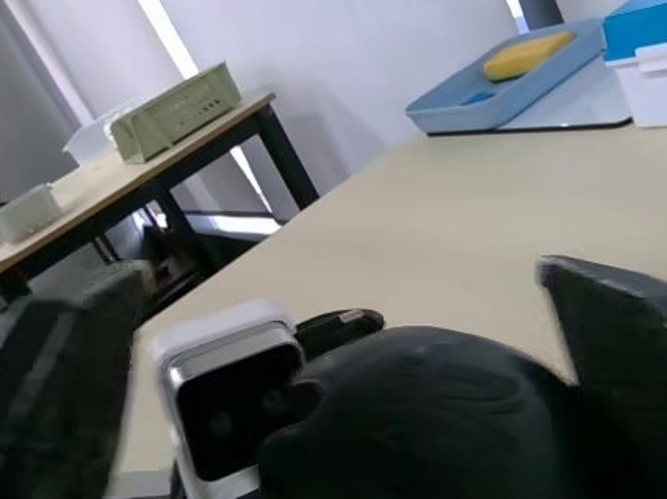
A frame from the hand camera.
Operator: So is the surface at x=655, y=333 further from the camera than 5 cm, would you say?
Robot: Yes.
Operator: dist the surface at x=540, y=402 to the surface at x=584, y=481? (Unit: centimeters)
Robot: Approx. 1.0 cm.
Operator: What is the distance between the camera and the surface at x=584, y=481? (Unit: centimeters)
Robot: Approx. 7.5 cm.
Operator: Estimate how far from the lens the surface at x=353, y=454 is. (Unit: centimeters)
Robot: Approx. 7.8 cm.
